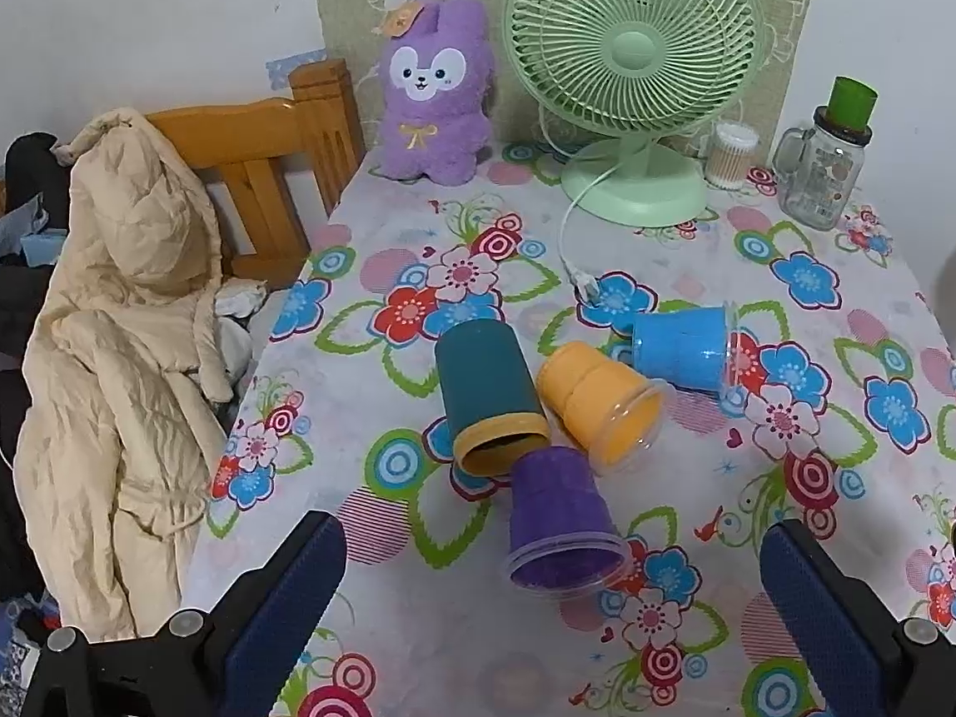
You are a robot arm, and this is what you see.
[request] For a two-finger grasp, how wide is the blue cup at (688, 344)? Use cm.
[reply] 7.2 cm.
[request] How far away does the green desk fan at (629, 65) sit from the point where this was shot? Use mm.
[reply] 358 mm.
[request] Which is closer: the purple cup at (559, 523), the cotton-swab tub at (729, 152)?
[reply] The purple cup.
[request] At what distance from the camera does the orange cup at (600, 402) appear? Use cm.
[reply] 32.6 cm.
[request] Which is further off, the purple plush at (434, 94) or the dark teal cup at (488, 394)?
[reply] The purple plush.
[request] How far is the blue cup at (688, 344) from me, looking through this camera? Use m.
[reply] 0.368 m.
